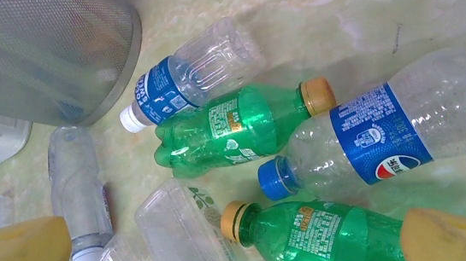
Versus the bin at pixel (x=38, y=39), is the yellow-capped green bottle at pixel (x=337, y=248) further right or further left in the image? right
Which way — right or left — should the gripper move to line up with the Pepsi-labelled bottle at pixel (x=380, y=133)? right
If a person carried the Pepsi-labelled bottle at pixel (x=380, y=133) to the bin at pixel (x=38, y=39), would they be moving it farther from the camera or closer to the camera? farther
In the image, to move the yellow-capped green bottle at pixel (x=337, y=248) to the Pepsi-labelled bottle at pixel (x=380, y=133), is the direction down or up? up
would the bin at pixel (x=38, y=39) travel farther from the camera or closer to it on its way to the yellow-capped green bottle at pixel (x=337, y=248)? closer
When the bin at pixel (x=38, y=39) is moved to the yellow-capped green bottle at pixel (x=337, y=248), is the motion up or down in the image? down
